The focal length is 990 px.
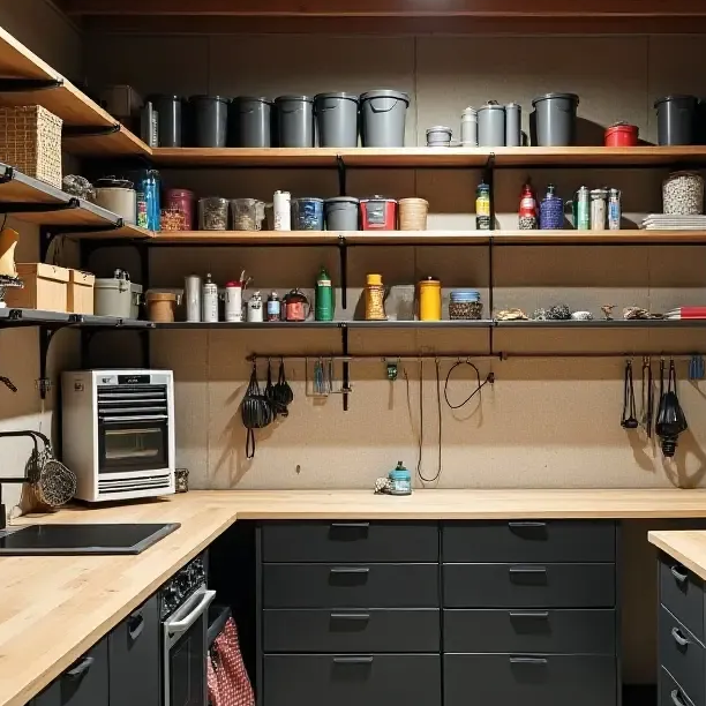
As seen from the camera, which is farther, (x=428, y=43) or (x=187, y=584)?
(x=428, y=43)

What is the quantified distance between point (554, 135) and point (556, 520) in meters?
1.57

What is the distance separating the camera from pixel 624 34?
4314 mm

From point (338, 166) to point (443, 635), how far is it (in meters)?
1.99

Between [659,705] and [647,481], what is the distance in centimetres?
141

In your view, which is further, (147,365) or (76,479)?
(147,365)

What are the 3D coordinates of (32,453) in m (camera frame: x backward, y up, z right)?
(-3.60, -0.36, -1.14)

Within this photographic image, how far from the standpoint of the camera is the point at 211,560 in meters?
4.13

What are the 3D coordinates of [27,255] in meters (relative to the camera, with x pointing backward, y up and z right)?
(-3.68, 0.35, -1.17)

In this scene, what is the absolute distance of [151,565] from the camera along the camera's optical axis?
2.64 metres

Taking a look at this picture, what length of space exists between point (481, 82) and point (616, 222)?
35.7 inches

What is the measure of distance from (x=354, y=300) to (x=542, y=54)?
53.5 inches

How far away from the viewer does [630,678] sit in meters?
4.23

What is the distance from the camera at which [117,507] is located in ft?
12.3

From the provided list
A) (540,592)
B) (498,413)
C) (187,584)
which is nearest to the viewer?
(187,584)

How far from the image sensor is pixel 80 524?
3.31 meters

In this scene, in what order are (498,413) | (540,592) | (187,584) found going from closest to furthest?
(187,584) → (540,592) → (498,413)

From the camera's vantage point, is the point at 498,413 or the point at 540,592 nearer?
the point at 540,592

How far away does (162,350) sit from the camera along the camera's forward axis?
4.43m

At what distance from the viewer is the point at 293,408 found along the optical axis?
4356 millimetres

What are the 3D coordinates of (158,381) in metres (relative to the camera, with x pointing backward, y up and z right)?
(-3.92, -0.11, -0.75)

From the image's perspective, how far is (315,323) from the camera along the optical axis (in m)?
4.08

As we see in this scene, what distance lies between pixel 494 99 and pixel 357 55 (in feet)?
2.07
